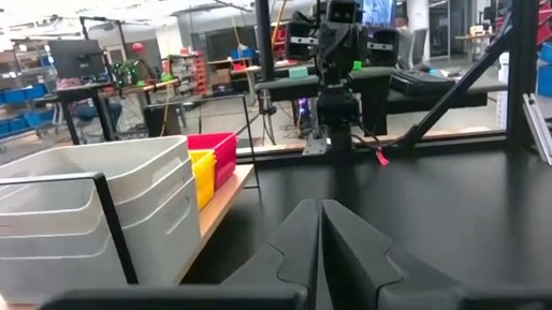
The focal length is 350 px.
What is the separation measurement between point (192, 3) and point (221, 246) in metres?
4.562

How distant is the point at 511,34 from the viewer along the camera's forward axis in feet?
2.090

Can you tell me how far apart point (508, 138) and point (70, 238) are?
64.6cm

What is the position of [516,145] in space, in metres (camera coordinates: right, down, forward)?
(0.399, -0.016, 0.559)

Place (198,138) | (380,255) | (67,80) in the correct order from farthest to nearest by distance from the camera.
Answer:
(67,80), (198,138), (380,255)

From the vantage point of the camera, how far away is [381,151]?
2.108 feet

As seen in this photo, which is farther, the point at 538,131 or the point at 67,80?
the point at 67,80

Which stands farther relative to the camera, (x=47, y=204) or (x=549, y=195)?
(x=549, y=195)

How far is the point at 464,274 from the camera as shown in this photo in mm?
318

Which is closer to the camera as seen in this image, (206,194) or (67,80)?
(206,194)

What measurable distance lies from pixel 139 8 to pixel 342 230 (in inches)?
202.45

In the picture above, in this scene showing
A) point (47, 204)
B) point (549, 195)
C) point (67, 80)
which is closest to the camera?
point (47, 204)

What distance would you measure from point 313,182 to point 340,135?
0.179 m

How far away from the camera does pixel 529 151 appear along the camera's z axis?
53.1 centimetres

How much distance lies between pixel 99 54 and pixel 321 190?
14.365 ft

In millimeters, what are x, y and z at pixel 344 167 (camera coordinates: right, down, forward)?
(119, 22, 604)

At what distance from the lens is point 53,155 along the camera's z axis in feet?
1.434

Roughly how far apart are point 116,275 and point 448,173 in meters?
0.456

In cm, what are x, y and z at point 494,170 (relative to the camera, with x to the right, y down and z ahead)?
(32.0, 2.2, 49.4)

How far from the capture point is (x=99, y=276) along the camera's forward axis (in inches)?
12.34

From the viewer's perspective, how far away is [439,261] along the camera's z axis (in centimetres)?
34.1

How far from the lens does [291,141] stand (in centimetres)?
78.0

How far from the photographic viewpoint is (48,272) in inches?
12.81
